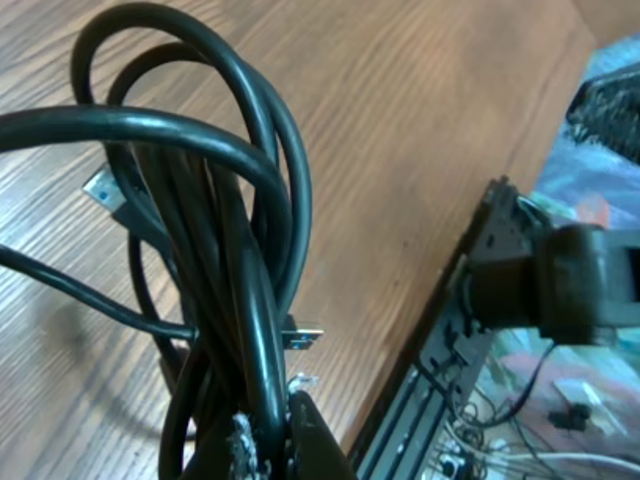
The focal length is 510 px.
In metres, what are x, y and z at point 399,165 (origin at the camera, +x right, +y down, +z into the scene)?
(0.075, -0.072, 0.498)

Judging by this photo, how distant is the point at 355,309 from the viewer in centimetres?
43.5

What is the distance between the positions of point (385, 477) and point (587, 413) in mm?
1451

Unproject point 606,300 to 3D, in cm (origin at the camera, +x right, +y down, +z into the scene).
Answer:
(19.3, 4.1, 35.9)

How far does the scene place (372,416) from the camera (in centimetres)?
42.0

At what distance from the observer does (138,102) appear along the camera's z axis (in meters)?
0.35

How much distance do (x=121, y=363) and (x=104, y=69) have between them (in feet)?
0.65

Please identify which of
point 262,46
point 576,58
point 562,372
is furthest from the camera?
point 562,372

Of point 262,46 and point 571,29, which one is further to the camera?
point 571,29

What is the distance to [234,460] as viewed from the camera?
0.213 feet

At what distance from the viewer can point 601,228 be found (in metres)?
0.38

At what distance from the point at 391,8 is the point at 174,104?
0.28 m

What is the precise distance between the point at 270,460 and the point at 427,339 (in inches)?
15.02

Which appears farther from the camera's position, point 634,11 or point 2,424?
point 634,11

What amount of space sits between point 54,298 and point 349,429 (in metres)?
0.24

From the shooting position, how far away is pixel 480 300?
447 millimetres

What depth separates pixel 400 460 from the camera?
412mm

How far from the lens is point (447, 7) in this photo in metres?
0.59

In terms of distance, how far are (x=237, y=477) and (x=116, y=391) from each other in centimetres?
28.3

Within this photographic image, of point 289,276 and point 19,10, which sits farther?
point 19,10

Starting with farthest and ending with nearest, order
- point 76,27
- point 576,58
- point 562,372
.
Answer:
point 562,372 → point 576,58 → point 76,27

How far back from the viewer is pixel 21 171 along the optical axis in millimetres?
299

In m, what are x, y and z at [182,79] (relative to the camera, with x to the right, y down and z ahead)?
(-0.104, -0.121, 0.376)
